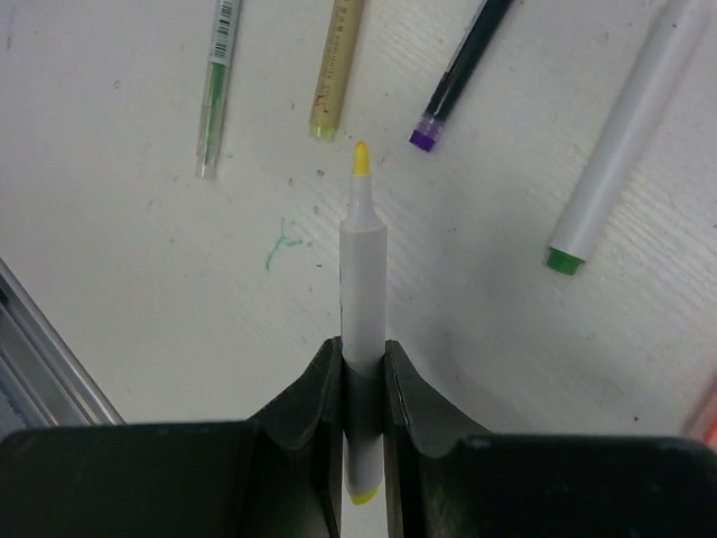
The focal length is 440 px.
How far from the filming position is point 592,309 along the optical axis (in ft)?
0.516

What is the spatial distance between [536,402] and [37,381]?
0.294 meters

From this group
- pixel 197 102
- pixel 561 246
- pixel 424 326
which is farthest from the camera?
pixel 197 102

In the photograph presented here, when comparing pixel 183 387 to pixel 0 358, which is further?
pixel 0 358

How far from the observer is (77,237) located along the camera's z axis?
0.840 feet

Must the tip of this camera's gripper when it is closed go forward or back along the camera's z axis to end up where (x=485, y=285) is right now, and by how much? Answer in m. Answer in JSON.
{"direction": "forward", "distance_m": 0.021}

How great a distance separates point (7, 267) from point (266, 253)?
20.4 centimetres

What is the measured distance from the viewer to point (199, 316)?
22.5 centimetres

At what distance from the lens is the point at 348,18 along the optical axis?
0.579 ft

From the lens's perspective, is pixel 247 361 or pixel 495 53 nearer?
pixel 495 53

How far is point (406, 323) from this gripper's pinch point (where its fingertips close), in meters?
0.039

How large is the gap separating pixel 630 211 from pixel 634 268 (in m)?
0.020

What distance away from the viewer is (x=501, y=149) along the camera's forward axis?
0.540 ft

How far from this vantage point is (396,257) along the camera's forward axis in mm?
183

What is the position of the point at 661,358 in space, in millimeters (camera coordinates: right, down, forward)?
(101, 28, 150)

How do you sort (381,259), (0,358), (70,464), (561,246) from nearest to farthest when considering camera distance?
(70,464) → (381,259) → (561,246) → (0,358)

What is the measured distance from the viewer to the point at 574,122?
0.155 metres

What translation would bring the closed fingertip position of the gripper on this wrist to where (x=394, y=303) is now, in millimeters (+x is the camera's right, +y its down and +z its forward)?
(13, -7, 36)

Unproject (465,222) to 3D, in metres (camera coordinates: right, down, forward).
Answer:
(0.038, -0.021, 0.172)

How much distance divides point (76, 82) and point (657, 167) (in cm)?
29.0

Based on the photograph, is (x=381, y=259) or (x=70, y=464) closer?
(x=70, y=464)

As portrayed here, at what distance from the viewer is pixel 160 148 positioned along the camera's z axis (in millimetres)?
226

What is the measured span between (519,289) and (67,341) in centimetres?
26.3

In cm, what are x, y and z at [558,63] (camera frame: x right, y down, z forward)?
(6.8, -7.6, 15.5)

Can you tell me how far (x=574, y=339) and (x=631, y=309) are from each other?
0.021 meters

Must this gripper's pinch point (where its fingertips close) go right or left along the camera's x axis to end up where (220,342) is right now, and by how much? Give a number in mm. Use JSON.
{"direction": "left", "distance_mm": 73}

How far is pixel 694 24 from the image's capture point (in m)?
0.137
